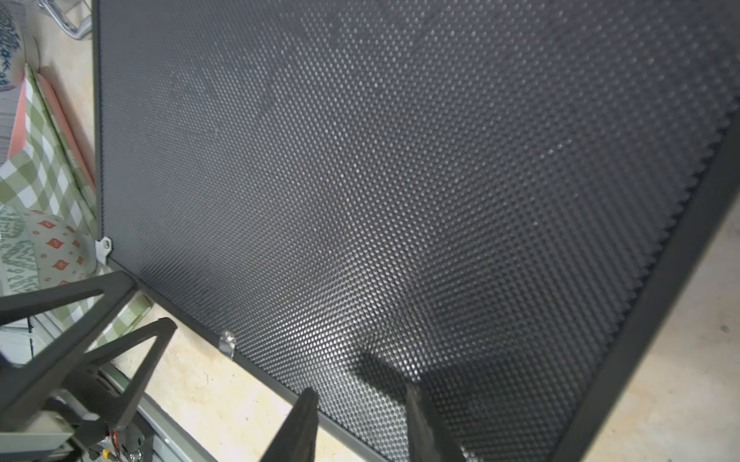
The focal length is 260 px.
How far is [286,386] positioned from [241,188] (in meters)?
0.087

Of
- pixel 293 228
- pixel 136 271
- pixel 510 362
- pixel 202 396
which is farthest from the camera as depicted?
pixel 202 396

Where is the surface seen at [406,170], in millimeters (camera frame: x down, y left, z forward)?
(-20, -13, 84)

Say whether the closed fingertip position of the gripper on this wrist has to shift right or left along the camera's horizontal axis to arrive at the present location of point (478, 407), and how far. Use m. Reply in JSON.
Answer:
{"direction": "right", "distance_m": 0.037}

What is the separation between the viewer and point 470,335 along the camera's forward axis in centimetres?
8.4

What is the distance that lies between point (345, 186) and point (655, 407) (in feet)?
0.370

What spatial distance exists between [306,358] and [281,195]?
2.65 inches

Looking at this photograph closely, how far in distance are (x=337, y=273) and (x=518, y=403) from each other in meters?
0.072

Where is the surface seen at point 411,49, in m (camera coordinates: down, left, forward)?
(-0.053, -0.014, 0.078)

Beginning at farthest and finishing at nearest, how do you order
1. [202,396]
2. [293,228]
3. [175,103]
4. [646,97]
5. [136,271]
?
[202,396], [136,271], [175,103], [293,228], [646,97]

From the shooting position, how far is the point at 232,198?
0.120 metres

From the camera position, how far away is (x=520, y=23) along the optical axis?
6.6 centimetres

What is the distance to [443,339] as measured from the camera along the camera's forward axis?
0.287 feet

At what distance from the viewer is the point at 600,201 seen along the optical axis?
0.210 feet

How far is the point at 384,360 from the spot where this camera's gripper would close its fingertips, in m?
0.010

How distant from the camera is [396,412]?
0.099 m

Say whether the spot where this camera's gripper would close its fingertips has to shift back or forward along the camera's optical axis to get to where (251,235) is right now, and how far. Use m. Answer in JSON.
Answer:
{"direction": "forward", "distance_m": 0.023}

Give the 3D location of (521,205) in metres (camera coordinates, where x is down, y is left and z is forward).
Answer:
(-0.009, -0.043, 0.072)

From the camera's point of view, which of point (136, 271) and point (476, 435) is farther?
point (136, 271)

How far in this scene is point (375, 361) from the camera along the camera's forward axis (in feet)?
0.330

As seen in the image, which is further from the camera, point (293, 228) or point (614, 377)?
point (293, 228)

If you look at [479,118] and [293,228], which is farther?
[293,228]

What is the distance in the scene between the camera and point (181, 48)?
0.391ft

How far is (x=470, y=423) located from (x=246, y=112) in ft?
0.458

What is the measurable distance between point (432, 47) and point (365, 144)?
3.2 centimetres

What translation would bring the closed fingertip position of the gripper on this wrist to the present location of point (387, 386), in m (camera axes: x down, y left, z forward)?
(0.003, -0.008, 0.005)

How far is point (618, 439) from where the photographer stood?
80 mm
